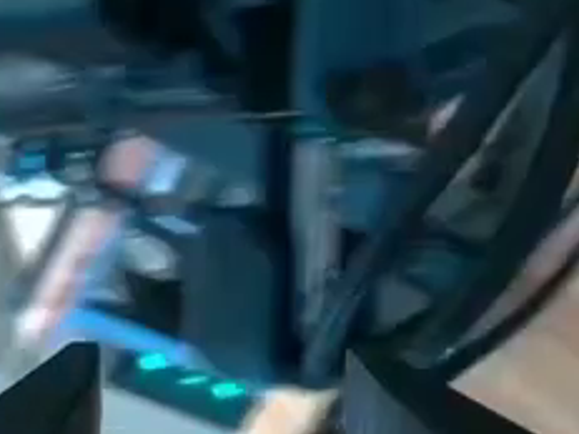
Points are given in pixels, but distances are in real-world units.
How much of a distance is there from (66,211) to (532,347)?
1.508 meters

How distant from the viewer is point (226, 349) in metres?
0.182

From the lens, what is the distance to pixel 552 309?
1.994ft

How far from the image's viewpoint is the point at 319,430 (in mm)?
737

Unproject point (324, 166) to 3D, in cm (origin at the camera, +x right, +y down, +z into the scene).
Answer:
(0.7, -1.1, 18.9)

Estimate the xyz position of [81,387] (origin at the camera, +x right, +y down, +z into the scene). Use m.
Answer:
(-0.022, 0.018, 0.084)

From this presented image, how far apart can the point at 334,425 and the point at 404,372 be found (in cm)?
65.3

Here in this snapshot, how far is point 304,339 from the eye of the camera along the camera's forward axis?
18.4 cm

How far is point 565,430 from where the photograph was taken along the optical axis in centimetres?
55.4

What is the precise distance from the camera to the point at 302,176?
18.6 centimetres

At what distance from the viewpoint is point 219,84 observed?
18.7 cm

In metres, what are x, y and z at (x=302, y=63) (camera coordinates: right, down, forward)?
(0.002, -0.033, 0.180)

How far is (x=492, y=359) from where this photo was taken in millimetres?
632

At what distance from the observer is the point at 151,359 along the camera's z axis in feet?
7.420

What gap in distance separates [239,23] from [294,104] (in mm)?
22
